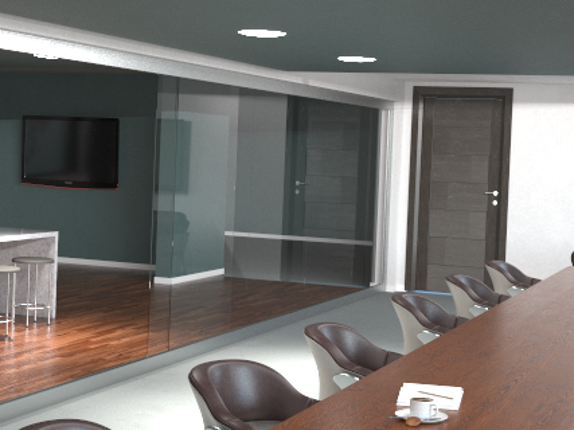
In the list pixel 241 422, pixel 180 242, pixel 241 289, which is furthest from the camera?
pixel 241 289

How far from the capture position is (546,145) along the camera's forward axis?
39.0ft

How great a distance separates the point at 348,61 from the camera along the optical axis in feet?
25.0

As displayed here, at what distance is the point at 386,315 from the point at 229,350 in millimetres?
2520

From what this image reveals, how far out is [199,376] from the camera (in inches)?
142

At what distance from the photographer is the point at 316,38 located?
630 cm

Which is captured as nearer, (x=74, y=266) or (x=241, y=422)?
(x=241, y=422)

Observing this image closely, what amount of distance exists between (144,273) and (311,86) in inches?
160

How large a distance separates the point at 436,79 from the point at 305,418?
9022mm

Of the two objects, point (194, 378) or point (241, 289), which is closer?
point (194, 378)

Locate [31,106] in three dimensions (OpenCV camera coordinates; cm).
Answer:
(-302, -128, 1404)

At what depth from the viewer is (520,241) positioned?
12.0 m

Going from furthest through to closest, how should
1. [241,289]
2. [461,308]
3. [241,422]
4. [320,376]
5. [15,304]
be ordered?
[15,304], [241,289], [461,308], [320,376], [241,422]

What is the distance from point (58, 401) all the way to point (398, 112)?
6.59 meters

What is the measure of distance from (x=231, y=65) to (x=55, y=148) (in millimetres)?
6047

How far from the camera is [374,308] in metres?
11.0

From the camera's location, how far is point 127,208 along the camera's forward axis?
13.6 meters

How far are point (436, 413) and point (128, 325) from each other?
249 inches

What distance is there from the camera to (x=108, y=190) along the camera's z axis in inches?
540

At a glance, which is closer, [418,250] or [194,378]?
[194,378]

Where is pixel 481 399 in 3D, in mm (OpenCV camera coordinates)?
(589, 558, 3627)

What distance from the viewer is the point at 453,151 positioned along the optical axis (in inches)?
484

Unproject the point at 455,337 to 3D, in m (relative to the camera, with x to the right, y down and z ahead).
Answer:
(0.68, 0.49, 4.83)
